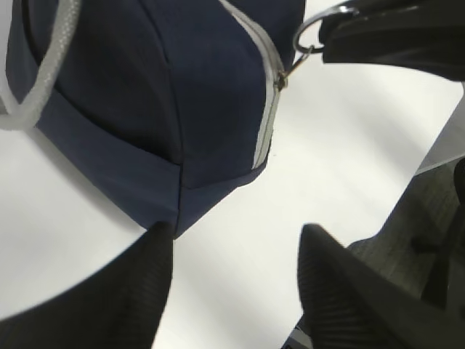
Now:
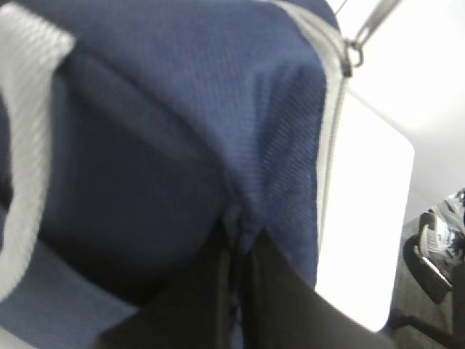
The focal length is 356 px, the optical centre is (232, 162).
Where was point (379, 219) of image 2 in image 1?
[400, 156]
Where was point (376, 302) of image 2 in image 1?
[371, 221]
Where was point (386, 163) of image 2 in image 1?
[429, 105]
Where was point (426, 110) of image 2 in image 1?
out of view
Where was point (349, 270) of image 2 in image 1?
[356, 193]
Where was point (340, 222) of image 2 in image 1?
[360, 153]
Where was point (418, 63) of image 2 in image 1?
out of view
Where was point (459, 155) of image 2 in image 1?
out of view
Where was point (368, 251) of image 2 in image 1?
[378, 180]
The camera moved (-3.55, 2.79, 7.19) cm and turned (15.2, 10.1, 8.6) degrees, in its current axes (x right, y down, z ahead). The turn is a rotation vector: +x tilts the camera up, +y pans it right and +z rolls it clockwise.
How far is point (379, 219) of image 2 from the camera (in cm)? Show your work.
In image 1: (400, 156)
Lens distortion: small
Without the rotation = (400, 156) rotated by (-15.2, -10.1, -8.6) degrees = (335, 230)
Parallax in x = 335 − 379 = -44 px
Pixels from centre = 335 − 232 = 103 px
Depth = (focal length × move right − pixels from centre × move ahead) / parallax = (356 × (-3.55) − 103 × 7.19) / (-44) = (-1263.8 − 740.57) / (-44) = -2004.37 / (-44) = 45.6 cm
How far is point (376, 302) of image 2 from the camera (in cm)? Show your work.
In image 1: (371, 221)
Lens distortion: small
Without the rotation = (371, 221) rotated by (-15.2, -10.1, -8.6) degrees = (324, 300)
Parallax in x = 324 − 376 = -52 px
Pixels from centre = 324 − 232 = 92 px
Depth = (focal length × move right − pixels from centre × move ahead) / parallax = (356 × (-3.55) − 92 × 7.19) / (-52) = (-1263.8 − 661.48) / (-52) = -1925.28 / (-52) = 37.0 cm
